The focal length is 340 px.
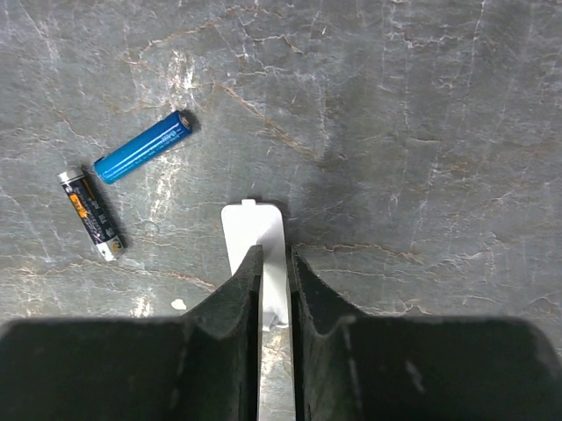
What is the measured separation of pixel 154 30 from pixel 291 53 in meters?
0.05

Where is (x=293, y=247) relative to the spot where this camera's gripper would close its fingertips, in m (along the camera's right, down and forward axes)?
(0.008, -0.004, -0.012)

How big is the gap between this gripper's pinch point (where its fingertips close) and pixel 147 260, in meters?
0.06

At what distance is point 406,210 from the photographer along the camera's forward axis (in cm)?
14.3

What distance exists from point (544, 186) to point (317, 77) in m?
0.10

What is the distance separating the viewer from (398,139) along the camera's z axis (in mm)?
134

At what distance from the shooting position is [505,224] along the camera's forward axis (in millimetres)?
143

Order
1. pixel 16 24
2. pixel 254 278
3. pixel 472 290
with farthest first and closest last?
pixel 472 290 → pixel 16 24 → pixel 254 278

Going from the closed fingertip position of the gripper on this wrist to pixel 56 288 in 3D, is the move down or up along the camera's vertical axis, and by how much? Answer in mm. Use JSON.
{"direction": "down", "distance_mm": 20}

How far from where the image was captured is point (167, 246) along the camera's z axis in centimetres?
15.7

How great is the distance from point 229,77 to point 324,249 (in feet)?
0.27

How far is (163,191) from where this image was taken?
148 millimetres

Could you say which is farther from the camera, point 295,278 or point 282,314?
point 282,314

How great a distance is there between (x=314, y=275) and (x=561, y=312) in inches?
5.10

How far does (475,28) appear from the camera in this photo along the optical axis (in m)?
0.12

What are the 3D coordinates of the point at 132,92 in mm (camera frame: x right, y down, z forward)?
(-58, -47, 134)

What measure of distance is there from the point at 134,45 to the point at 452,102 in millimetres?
122

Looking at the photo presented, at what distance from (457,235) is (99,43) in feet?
0.54

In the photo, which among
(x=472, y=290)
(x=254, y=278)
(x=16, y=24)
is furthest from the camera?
(x=472, y=290)

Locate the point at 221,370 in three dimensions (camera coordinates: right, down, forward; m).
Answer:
(-0.009, 0.024, 0.051)

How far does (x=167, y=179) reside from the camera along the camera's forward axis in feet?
0.48

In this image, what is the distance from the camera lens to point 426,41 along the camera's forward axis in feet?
0.40

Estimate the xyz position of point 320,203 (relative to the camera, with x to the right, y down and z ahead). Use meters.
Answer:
(0.017, -0.003, 0.145)

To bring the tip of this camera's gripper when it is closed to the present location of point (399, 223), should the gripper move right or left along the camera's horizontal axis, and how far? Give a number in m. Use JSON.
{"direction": "right", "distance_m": 0.053}

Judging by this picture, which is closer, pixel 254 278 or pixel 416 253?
pixel 254 278

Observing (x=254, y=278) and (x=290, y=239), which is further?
(x=290, y=239)

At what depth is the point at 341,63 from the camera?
0.13 meters
